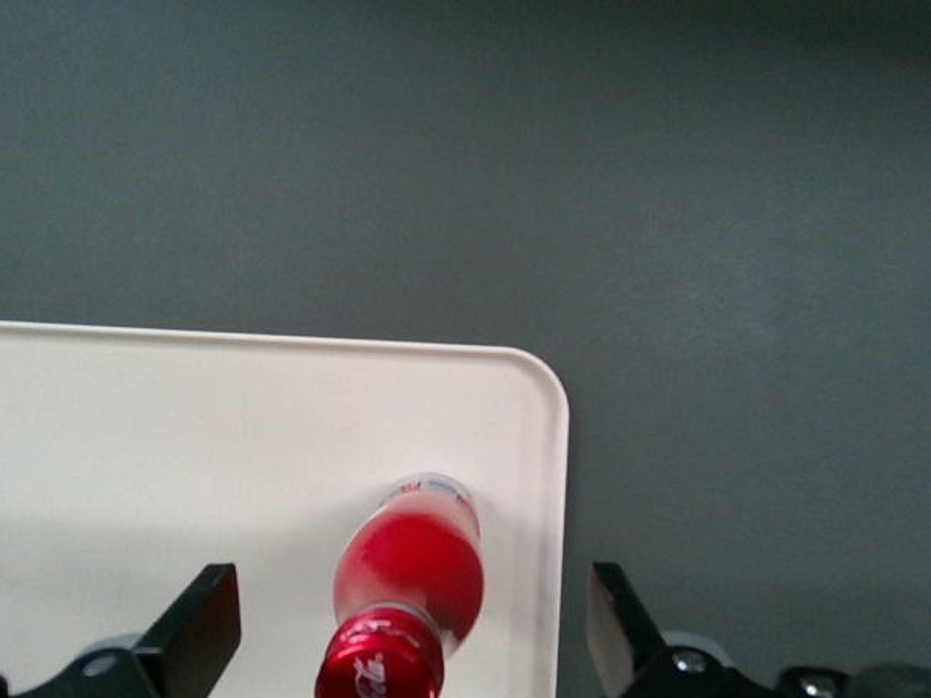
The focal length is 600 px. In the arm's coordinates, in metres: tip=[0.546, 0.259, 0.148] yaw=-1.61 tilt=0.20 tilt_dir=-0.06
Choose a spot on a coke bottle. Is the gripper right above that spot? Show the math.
Coke bottle: at (407, 609)
Going straight down, the gripper lands at: (416, 539)
Error right in the image ≈ -0.001 m
Error up in the image ≈ -0.009 m
Image right, in the arm's axes = (cos(yaw), sin(yaw)) = (cos(-1.61), sin(-1.61)) = (-0.039, -0.999)
Image up, in the arm's axes = (-sin(yaw), cos(yaw)) = (0.999, -0.039)
Move = error right * image right + error up * image up = -0.001 * (-0.039, -0.999) + (-0.009) * (0.999, -0.039) = (-0.009, 0.001) m
Target = tip + move = (0.546, 0.259) + (-0.009, 0.001) = (0.537, 0.260) m
Distance to move = sqrt((-0.009)^2 + 0.001^2) = 0.009 m
Lined up (within 0.02 m)? 0.009 < 0.02, so yes
